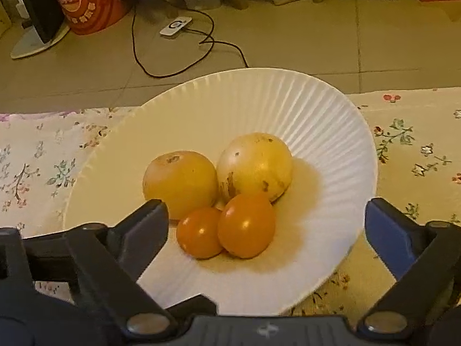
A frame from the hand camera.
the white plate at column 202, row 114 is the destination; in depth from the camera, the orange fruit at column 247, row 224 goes farther
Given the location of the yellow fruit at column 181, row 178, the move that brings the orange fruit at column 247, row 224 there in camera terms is 1.7 inches to the left, 0.8 inches up and 1.3 inches forward.
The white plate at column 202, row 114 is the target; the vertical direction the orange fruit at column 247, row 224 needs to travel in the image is up.
